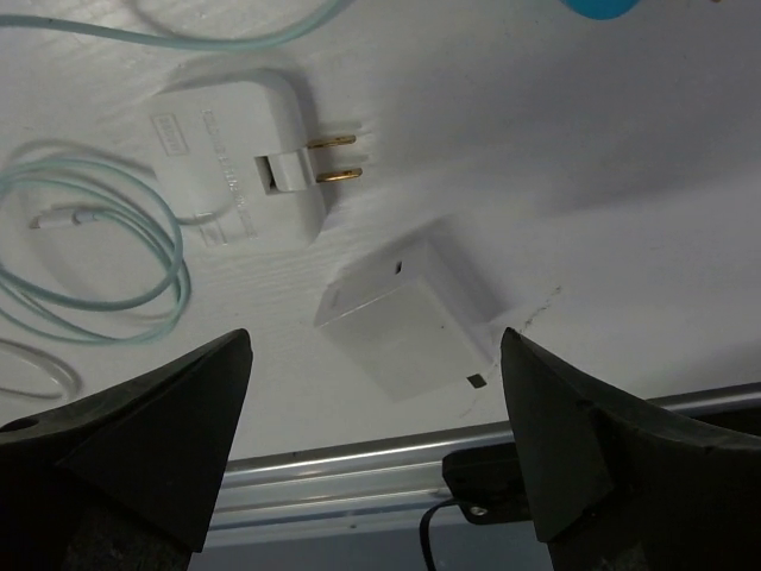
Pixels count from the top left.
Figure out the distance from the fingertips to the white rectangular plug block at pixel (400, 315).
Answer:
around 36 mm
